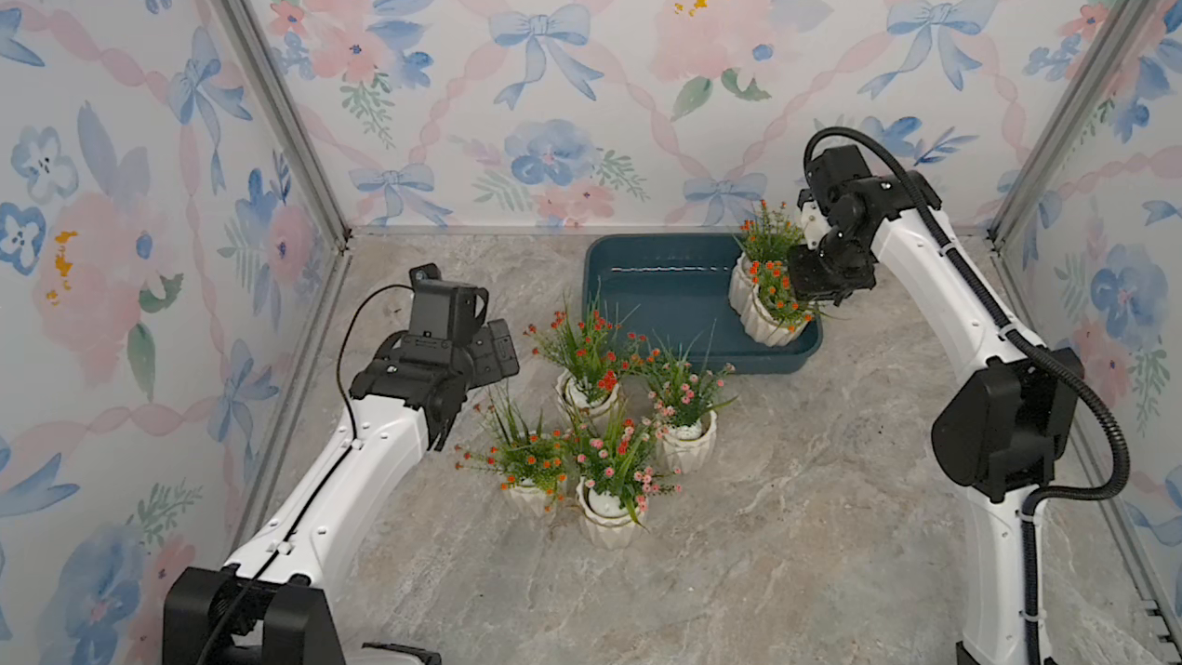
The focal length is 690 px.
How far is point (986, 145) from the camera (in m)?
1.134
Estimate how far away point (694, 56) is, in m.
1.014
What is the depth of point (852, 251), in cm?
76.9
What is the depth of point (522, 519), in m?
0.907
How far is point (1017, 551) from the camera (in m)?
0.622
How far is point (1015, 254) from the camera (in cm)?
125.0
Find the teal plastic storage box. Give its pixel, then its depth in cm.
(670, 291), 115.3 cm
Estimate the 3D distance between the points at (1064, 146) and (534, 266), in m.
0.870
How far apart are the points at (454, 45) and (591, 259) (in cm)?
37.4
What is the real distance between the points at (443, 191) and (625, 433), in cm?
62.0
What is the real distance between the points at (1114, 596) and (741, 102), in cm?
82.0
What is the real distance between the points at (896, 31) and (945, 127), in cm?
21.2
